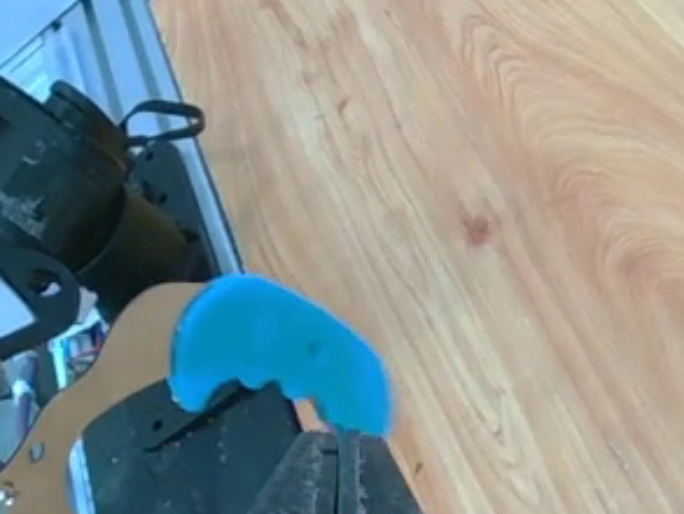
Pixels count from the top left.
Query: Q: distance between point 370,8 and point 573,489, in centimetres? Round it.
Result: Just about 32 cm.
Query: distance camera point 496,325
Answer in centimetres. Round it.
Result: 43 cm, roughly.
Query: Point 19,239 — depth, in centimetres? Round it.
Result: Approximately 44 cm.
